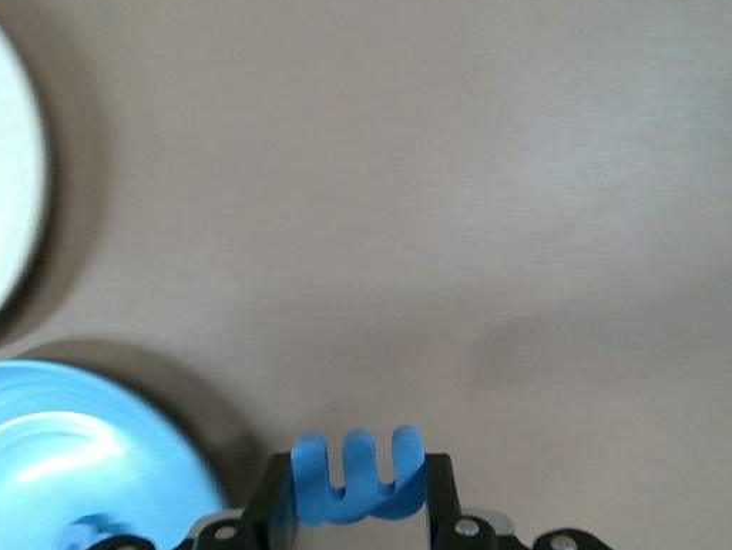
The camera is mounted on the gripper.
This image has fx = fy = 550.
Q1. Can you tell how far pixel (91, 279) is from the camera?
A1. I'd estimate 10.5 inches.

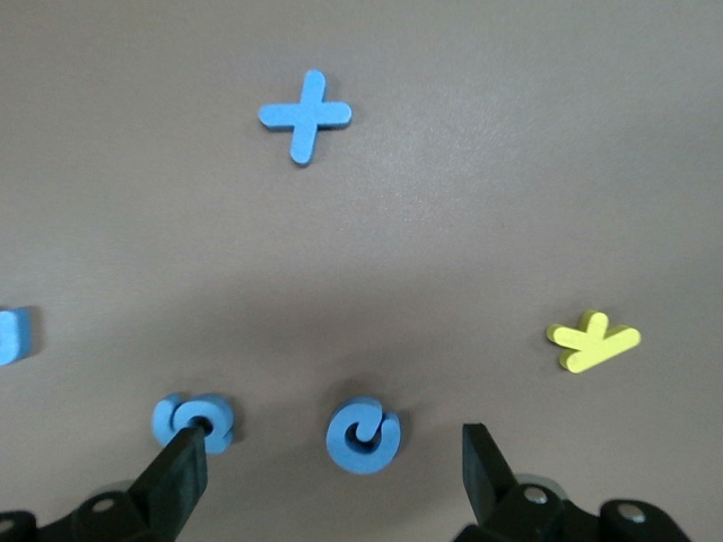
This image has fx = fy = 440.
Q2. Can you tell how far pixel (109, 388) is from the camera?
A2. I'd estimate 7.6 inches.

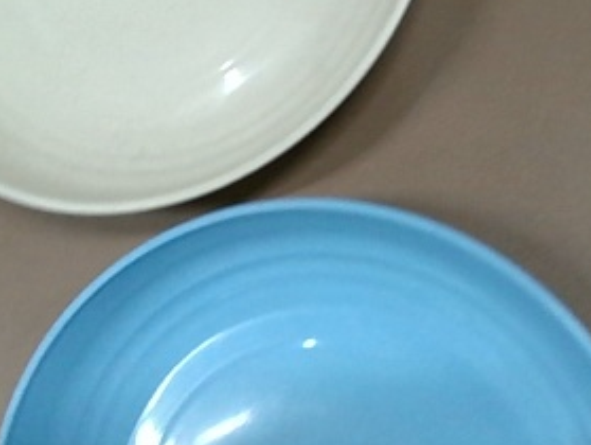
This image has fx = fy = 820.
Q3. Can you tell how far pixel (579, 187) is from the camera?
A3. I'd estimate 9.2 inches.

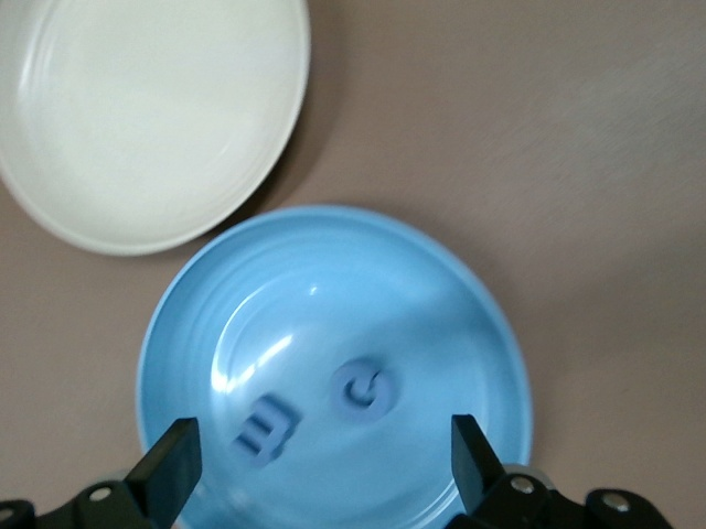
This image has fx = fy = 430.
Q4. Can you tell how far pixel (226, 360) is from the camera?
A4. I'd estimate 9.5 inches.

